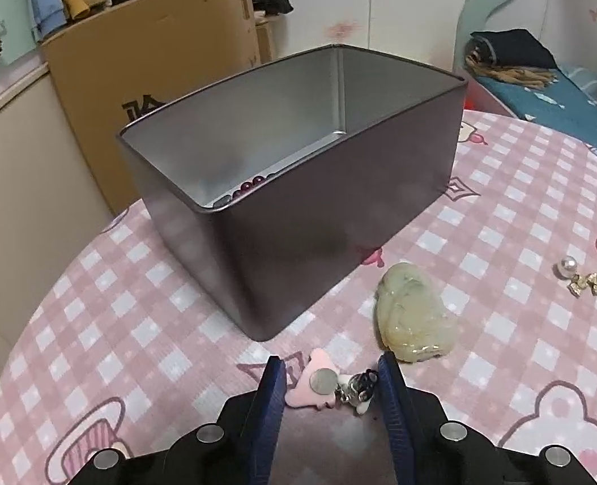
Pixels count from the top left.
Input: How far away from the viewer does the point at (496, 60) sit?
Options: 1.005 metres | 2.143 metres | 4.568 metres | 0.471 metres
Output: 1.005 metres
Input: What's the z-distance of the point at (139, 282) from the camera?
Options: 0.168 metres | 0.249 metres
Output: 0.168 metres
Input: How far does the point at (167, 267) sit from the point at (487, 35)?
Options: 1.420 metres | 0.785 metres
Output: 1.420 metres
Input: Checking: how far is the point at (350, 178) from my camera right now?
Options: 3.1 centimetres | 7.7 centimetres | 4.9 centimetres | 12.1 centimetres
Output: 12.1 centimetres
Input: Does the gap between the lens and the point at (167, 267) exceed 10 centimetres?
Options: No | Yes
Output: Yes
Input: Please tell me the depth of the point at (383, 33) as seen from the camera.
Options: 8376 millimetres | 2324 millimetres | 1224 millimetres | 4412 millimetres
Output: 1224 millimetres
